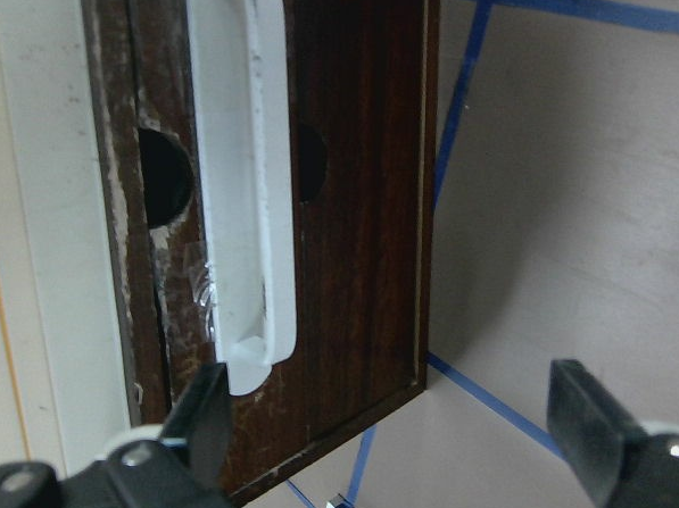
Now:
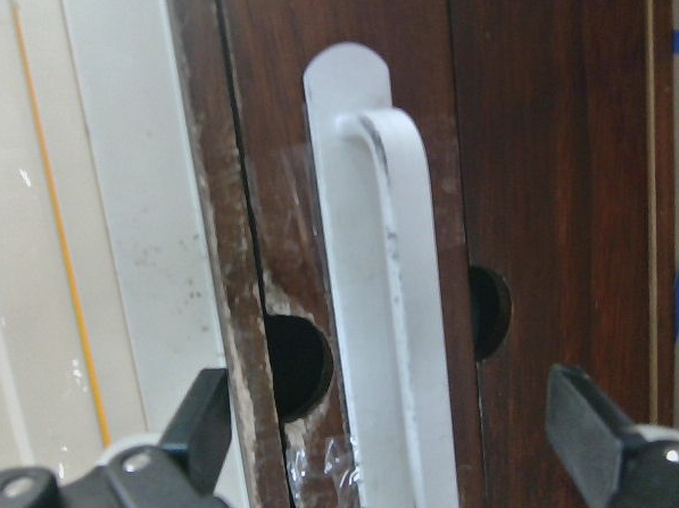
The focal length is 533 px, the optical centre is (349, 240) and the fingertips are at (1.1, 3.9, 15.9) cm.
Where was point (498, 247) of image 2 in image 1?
[320, 112]
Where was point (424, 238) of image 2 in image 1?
[280, 65]
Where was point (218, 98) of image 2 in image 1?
out of view
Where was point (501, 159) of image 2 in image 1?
[323, 42]
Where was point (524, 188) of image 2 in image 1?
[339, 69]
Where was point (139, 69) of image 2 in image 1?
out of view
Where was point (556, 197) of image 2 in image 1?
[361, 82]
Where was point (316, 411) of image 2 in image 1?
[178, 220]
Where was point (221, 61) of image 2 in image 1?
out of view
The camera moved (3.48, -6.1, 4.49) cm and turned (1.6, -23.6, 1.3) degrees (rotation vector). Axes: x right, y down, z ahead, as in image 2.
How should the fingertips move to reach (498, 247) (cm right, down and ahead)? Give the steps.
Match in image 1: (320, 112)
Lens distortion: small
Without the rotation = (320, 112) rotated by (-1.6, 23.6, -1.3) degrees = (545, 118)
Shift in y = 118 - 247 = -129 px
Pixels from centre = 118 - 240 = -122 px
Depth = (focal length * move down - pixels from centre * move ahead) / shift = (533 * (-6.1) - (-122) * 4.49) / (-129) = (-3251.3 - (-547.78)) / (-129) = -2703.52 / (-129) = 21.0 cm
Right of the camera = (x - centre x) * depth / focal length = (498 - 349) * 21.0 / 533 = 5.9 cm
Down from the camera = (y - centre y) * depth / focal length = (247 - 240) * 21.0 / 533 = 0.3 cm
Offset = (right, down, depth) - fingertips = (5.9, 0.3, 21.0) - (1.1, 3.9, 15.9) = (4.8, -3.6, 5.1) cm
Between the fingers? no
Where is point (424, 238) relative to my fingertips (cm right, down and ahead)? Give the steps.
Match in image 1: (280, 65)
Lens distortion: small
Without the rotation = (280, 65) rotated by (-1.6, 23.6, -1.3) degrees = (500, 75)
Shift in y = 75 - 238 = -163 px
Pixels from centre = 75 - 240 = -165 px
Depth = (focal length * move down - pixels from centre * move ahead) / shift = (533 * (-6.1) - (-165) * 4.49) / (-163) = (-3251.3 - (-740.85)) / (-163) = -2510.45 / (-163) = 15.4 cm
Right of the camera = (x - centre x) * depth / focal length = (424 - 349) * 15.4 / 533 = 2.2 cm
Down from the camera = (y - centre y) * depth / focal length = (238 - 240) * 15.4 / 533 = -0.1 cm
Offset = (right, down, depth) - fingertips = (2.2, -0.1, 15.4) - (1.1, 3.9, 15.9) = (1.1, -4.0, -0.5) cm
Between the fingers? no
